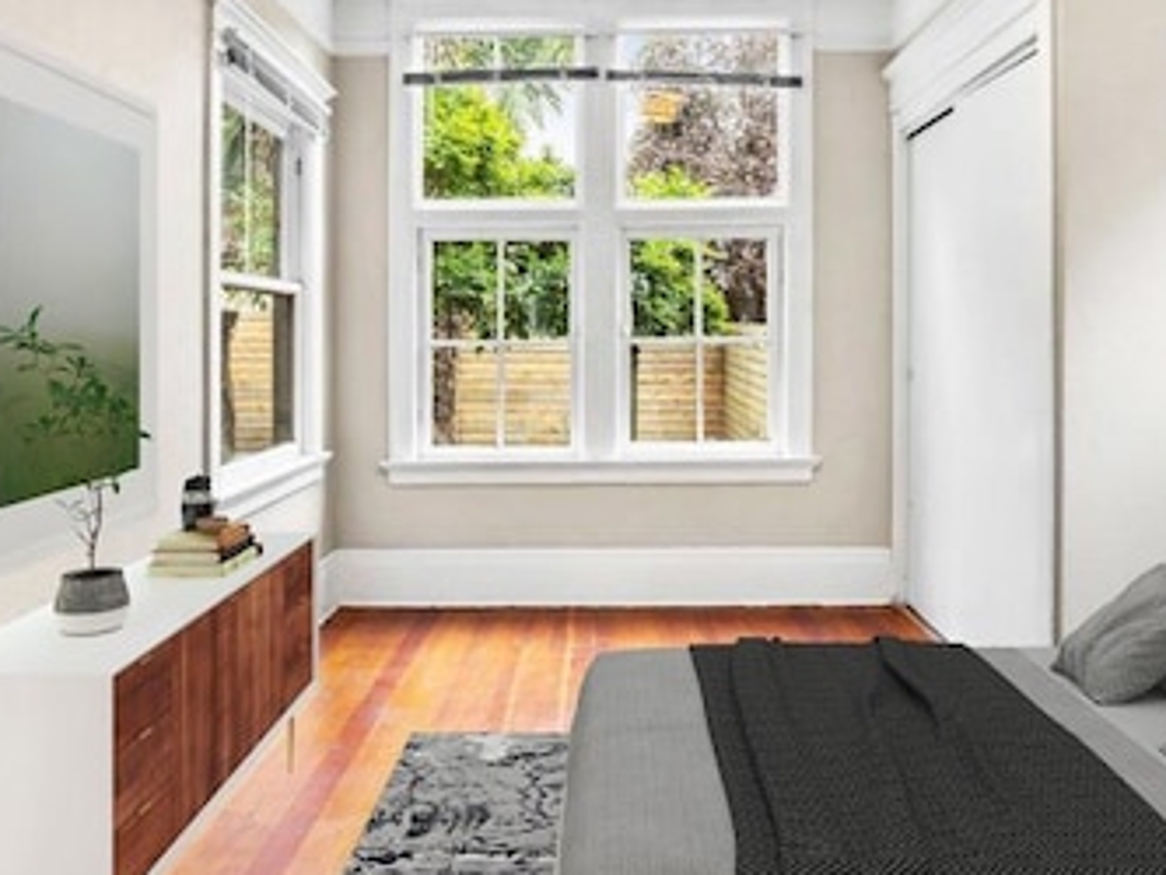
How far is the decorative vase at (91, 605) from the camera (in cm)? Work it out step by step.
Edges: (52, 602), (130, 602)
Actual size ~ 16.3 cm
Apparent size = 130 - 52 = 78 px
Focal length ~ 1230 px
Distance = focal length * actual size / apparent size = 1230 * 16.3 / 78 = 257.0 cm
